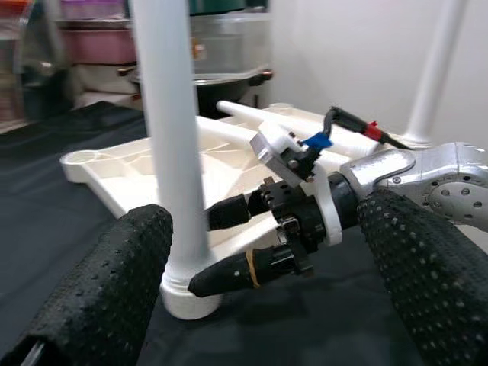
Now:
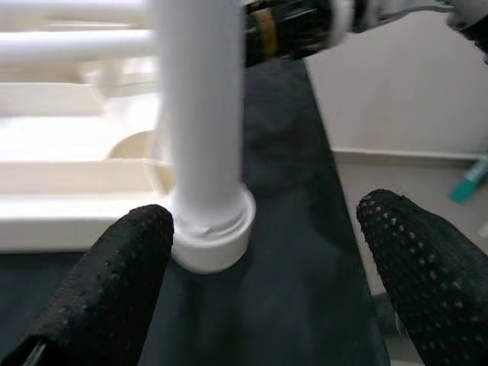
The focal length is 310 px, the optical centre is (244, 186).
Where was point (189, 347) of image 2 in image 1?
out of view
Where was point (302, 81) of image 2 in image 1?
hidden
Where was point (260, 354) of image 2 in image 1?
out of view
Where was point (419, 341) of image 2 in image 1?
on the gripper
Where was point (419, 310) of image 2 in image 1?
on the gripper
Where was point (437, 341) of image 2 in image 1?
on the gripper
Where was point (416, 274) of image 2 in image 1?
on the gripper
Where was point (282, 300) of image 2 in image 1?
out of view
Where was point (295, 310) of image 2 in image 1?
out of view
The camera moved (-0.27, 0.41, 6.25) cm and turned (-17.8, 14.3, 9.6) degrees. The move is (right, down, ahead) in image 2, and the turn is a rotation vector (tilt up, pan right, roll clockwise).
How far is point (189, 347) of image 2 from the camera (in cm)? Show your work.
In image 1: out of view, so can't triangulate
Depth ≈ 18.2 cm
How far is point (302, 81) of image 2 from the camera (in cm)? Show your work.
In image 1: hidden, so can't triangulate
Depth ≈ 40.9 cm
